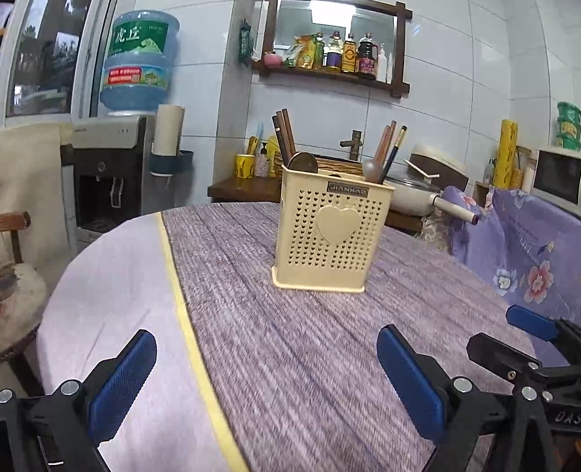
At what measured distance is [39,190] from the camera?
60.7 cm

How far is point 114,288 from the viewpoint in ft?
0.927

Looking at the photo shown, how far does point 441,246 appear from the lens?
90.4 cm

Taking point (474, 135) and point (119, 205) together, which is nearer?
point (119, 205)

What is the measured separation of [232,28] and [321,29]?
53.3 centimetres

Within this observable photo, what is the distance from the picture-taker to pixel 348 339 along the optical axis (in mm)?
277

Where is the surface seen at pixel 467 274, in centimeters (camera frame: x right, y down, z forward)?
(39.3, 7.7, 50.8)

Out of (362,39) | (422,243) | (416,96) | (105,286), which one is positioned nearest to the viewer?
(105,286)

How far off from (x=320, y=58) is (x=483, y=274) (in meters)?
1.154

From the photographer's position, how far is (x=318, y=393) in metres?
0.202

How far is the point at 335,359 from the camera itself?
24.4cm

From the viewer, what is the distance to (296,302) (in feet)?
1.085

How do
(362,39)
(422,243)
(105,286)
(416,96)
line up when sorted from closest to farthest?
1. (105,286)
2. (422,243)
3. (362,39)
4. (416,96)

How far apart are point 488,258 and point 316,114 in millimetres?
1009

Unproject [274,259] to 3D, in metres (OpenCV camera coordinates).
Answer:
(-0.026, 0.038, 0.438)

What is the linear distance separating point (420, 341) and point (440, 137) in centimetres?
129.4

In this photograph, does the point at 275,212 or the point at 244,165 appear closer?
the point at 275,212

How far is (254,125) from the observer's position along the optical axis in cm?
129.8

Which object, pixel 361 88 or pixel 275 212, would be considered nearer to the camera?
pixel 275 212

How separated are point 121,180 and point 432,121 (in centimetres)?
142.1

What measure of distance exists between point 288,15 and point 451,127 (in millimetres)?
1018

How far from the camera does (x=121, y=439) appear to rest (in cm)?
12.0

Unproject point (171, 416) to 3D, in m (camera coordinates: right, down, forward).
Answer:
(-0.084, 0.131, 0.152)
